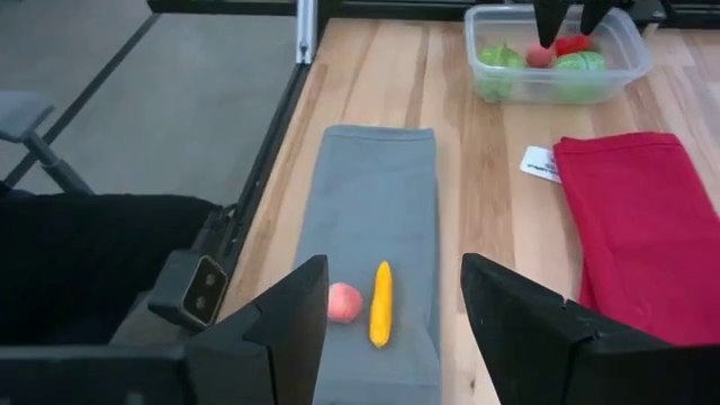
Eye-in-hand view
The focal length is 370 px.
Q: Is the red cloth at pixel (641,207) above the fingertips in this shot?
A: yes
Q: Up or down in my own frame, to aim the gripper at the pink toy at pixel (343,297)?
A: down
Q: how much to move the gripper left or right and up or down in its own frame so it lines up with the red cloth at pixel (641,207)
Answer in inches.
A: 9.0in right and 2.2in down
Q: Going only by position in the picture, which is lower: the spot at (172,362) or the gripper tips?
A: the spot at (172,362)
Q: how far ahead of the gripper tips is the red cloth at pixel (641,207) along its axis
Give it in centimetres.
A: 19.2cm
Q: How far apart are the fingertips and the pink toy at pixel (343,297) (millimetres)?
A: 163mm
